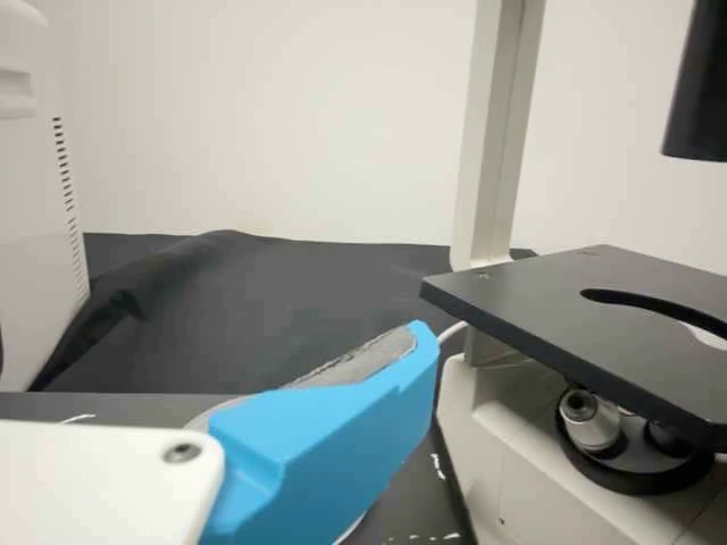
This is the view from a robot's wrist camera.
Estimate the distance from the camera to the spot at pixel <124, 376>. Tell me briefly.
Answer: Approximately 0.531 metres.
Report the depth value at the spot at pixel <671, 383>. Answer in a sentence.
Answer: Its depth is about 0.193 metres.
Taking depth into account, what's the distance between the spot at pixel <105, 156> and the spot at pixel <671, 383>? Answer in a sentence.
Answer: They're about 1.191 metres apart.
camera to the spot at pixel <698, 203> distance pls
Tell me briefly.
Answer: Approximately 1.045 metres.
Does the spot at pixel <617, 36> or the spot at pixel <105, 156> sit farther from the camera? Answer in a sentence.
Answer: The more distant is the spot at pixel <105, 156>.
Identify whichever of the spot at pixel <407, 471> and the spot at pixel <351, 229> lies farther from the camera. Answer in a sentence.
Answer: I'd go with the spot at pixel <351, 229>.
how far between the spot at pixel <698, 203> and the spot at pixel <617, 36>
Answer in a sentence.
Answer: I'd say 0.384 metres.
